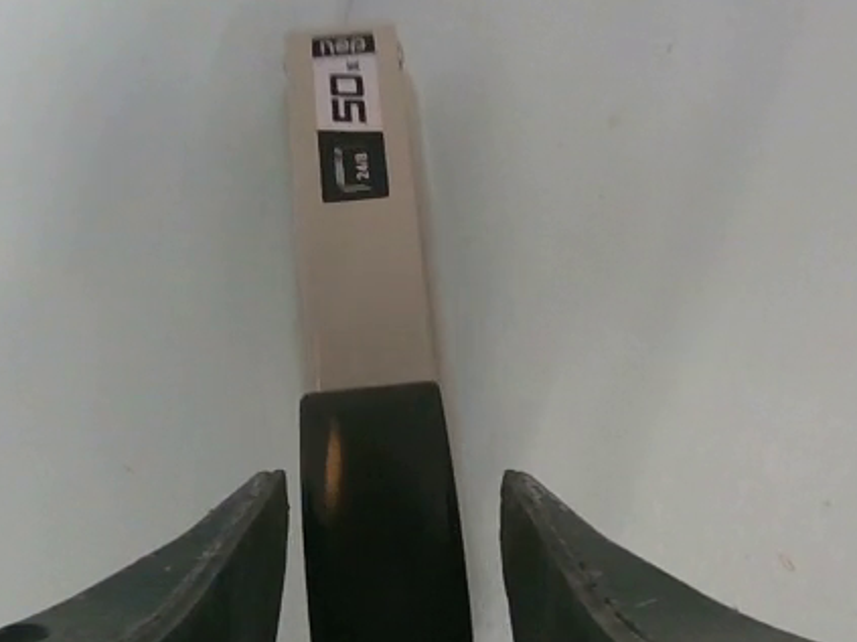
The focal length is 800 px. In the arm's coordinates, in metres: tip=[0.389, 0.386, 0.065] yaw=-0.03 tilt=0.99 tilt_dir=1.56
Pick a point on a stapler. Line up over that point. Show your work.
Stapler: at (365, 274)
Going straight down, the gripper lands at: (391, 489)
Error right in the image: about -0.004 m
Error up in the image: about 0.041 m
Image right, in the arm's axes = (cos(yaw), sin(yaw)) = (cos(-0.03), sin(-0.03)) = (1.000, -0.030)
Image up, in the arm's axes = (-sin(yaw), cos(yaw)) = (0.030, 1.000)
Move = error right * image right + error up * image up = -0.004 * (1.000, -0.030) + 0.041 * (0.030, 1.000) = (-0.003, 0.041) m
Target = tip + move = (0.389, 0.386) + (-0.003, 0.041) = (0.386, 0.427) m
Length of the move = sqrt((-0.003)^2 + 0.041^2) = 0.041 m
Lined up to begin with (within 0.02 m)? 0.041 >= 0.02, so no
